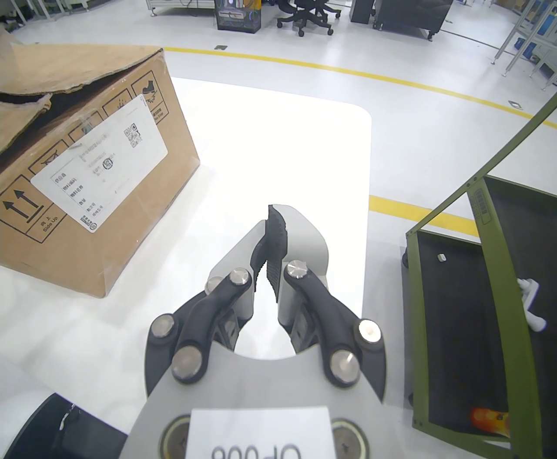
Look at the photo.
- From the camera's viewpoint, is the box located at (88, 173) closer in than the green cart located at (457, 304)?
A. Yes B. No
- A
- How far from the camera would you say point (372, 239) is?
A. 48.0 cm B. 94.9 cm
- B
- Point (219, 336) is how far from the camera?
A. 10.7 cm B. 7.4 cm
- B
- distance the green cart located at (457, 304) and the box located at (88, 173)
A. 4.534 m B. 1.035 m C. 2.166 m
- B
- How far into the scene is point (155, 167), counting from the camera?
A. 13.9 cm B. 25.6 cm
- B
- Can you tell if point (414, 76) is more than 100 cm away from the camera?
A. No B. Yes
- B
